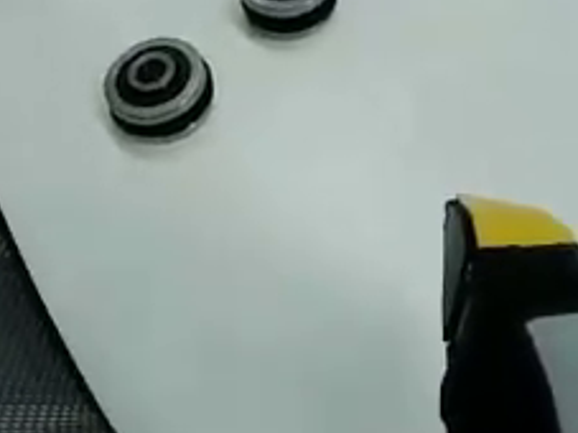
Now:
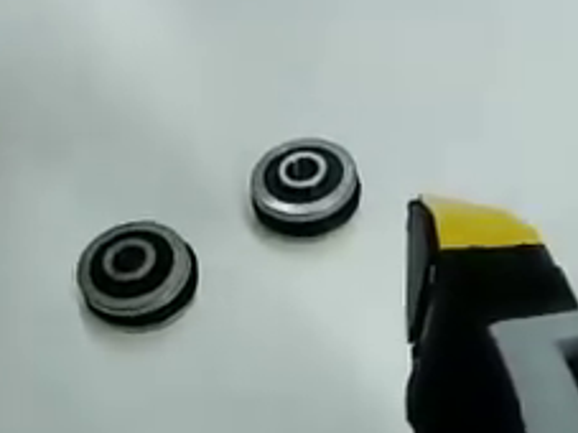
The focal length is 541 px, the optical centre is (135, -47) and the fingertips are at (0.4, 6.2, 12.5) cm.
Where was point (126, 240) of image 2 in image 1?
[146, 55]
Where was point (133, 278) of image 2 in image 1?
[157, 88]
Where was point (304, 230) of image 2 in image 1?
[291, 26]
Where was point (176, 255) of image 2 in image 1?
[192, 63]
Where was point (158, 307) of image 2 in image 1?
[182, 113]
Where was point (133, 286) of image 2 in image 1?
[157, 95]
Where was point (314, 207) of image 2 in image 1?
[298, 3]
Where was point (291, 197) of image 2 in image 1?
out of view
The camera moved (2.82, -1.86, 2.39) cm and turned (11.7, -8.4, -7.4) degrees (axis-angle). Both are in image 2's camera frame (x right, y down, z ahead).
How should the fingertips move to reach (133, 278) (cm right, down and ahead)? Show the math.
In image 1: (157, 88)
Lens distortion: large, but it has little effect on this depth
Without the rotation = (157, 88) rotated by (-11.7, 8.4, 7.4) degrees = (215, 224)
Parallax in x = 215 - 133 = 82 px
Pixels from centre = 215 - 135 = 80 px
Depth = (focal length · move right - pixels from centre · move ahead) / parallax = (541 · 2.82 - 80 · 2.39) / 82 = (1525.62 - 191.2) / 82 = 1334.42 / 82 = 16.3 cm
Right of the camera ≈ 0.0 cm
Down from the camera ≈ 11.2 cm
From the fingertips = (right, down, depth) - fingertips = (0.0, 11.2, 16.3) - (0.4, 6.2, 12.5) = (-0.4, 5.0, 3.8) cm
Would closing now pinch that exact spot? no
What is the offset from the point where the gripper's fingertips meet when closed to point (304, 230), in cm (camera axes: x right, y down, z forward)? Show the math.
In image 1: (291, 26)
Lens distortion: too large to triangulate
Estimated depth ≈ 17.6 cm
Right of the camera ≈ 6.3 cm
Down from the camera ≈ 10.3 cm
From the fingertips = (right, down, depth) - fingertips = (6.3, 10.3, 17.6) - (0.4, 6.2, 12.5) = (5.9, 4.1, 5.1) cm
Would closing now pinch that exact spot? no
